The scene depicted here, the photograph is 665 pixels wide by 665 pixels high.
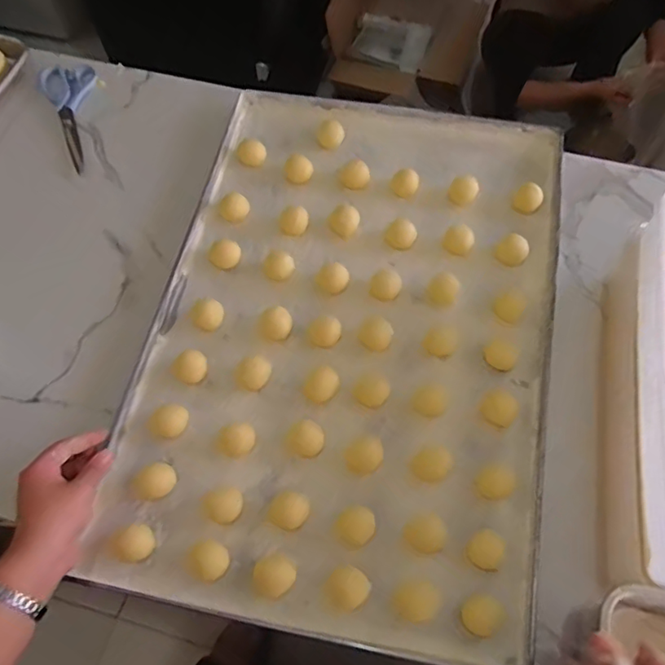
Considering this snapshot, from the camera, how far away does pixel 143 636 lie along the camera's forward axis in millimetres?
1197

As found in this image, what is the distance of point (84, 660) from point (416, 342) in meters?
1.082

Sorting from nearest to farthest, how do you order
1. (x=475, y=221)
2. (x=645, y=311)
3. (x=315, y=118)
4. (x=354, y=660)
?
(x=645, y=311) → (x=475, y=221) → (x=315, y=118) → (x=354, y=660)

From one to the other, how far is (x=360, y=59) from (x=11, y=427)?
1604mm

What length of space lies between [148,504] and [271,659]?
77.6cm

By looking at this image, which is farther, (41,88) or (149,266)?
(41,88)

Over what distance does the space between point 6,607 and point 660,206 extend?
0.625m

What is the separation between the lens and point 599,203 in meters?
0.667

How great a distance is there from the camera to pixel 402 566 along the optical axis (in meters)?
0.468

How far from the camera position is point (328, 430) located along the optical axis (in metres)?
0.537

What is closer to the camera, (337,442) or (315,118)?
(337,442)

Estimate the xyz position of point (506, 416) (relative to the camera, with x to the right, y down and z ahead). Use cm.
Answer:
(17.2, 8.5, 53.3)

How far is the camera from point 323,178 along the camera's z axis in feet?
2.319

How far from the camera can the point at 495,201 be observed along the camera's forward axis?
0.653 metres

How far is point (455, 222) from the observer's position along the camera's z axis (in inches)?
25.31

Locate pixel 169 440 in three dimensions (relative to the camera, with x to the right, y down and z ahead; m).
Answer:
(-0.160, 0.108, 0.535)

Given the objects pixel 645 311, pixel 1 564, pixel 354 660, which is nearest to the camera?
pixel 1 564

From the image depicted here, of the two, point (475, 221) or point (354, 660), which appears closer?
point (475, 221)

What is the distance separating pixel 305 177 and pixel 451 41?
1.351 m

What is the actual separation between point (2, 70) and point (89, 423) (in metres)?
0.502

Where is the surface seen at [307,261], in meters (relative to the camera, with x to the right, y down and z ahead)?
(-0.028, -0.078, 0.634)

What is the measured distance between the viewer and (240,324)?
0.600 meters

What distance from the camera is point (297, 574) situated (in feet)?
1.530
